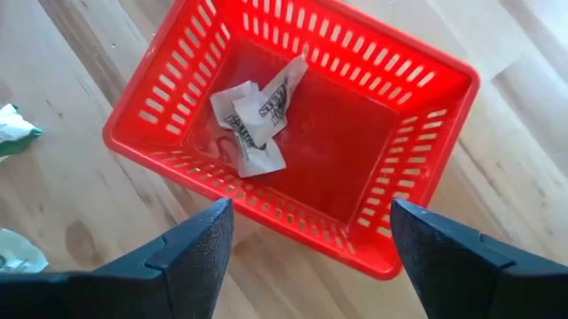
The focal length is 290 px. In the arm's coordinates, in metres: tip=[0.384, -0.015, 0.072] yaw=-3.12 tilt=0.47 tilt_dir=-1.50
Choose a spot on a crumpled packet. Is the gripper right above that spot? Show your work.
Crumpled packet: at (253, 120)
Going straight down, the gripper lands at: (307, 203)
Offset right in the picture ≈ -0.035 m
Offset up in the picture ≈ 0.052 m
Picture right, in the arm's axes = (cos(yaw), sin(yaw)) = (cos(-3.12), sin(-3.12)) = (-1.000, -0.022)
Picture up, in the arm's axes = (-sin(yaw), cos(yaw)) = (0.022, -1.000)
Move = offset right × picture right + offset up × picture up = -0.035 × (-1.000, -0.022) + 0.052 × (0.022, -1.000) = (0.036, -0.051) m
Target = tip + move = (0.384, -0.015) + (0.036, -0.051) = (0.420, -0.066) m
Length of the move = √(0.036² + (-0.051)²) = 0.062 m
Lined up (within 0.02 m)? 0.062 ≥ 0.02, so no
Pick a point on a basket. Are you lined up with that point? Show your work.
Basket: at (426, 115)
Going straight down, the gripper lands at: (307, 203)
Offset right in the picture ≈ 0.067 m
Offset up in the picture ≈ 0.052 m
Picture right, in the arm's axes = (cos(yaw), sin(yaw)) = (cos(-3.12), sin(-3.12)) = (-1.000, -0.022)
Picture up, in the arm's axes = (-sin(yaw), cos(yaw)) = (0.022, -1.000)
Move = offset right × picture right + offset up × picture up = 0.067 × (-1.000, -0.022) + 0.052 × (0.022, -1.000) = (-0.066, -0.053) m
Target = tip + move = (0.384, -0.015) + (-0.066, -0.053) = (0.318, -0.068) m
Length of the move = √((-0.066)² + (-0.053)²) = 0.085 m
Lined up (within 0.02 m)? 0.085 ≥ 0.02, so no
